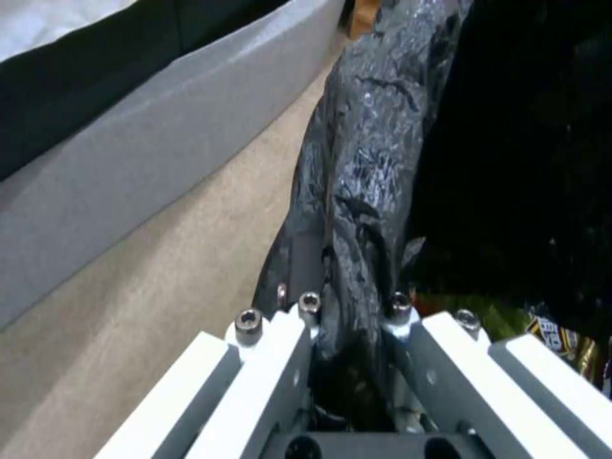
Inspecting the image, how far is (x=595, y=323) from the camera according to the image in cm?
19.6

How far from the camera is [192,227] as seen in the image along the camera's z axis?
0.56m

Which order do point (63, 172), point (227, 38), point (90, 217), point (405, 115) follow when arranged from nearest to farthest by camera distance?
point (405, 115) < point (63, 172) < point (90, 217) < point (227, 38)

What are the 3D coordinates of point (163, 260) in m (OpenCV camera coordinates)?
(-0.239, 0.038, 0.516)

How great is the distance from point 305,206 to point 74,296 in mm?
482

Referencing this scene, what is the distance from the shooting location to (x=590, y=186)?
181 millimetres

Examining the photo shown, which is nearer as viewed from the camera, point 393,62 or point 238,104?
point 393,62

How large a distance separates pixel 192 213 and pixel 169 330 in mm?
177

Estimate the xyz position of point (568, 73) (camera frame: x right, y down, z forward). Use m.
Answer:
(0.141, -0.063, 0.166)

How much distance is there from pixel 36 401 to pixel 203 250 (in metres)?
0.26

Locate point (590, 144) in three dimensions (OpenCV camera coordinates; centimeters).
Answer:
(15.9, -3.6, 17.3)

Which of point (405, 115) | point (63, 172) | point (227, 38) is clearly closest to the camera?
point (405, 115)

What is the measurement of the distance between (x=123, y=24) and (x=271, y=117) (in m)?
0.37

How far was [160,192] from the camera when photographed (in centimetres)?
53.7

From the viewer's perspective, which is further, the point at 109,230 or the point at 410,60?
the point at 109,230

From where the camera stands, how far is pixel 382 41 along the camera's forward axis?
122 mm

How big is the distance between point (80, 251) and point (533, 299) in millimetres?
553

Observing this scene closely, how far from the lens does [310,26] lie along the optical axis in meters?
0.71

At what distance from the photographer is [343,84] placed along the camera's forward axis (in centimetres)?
11.6

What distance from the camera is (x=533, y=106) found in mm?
183

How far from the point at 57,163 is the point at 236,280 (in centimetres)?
26.7

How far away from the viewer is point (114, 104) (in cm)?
41.5
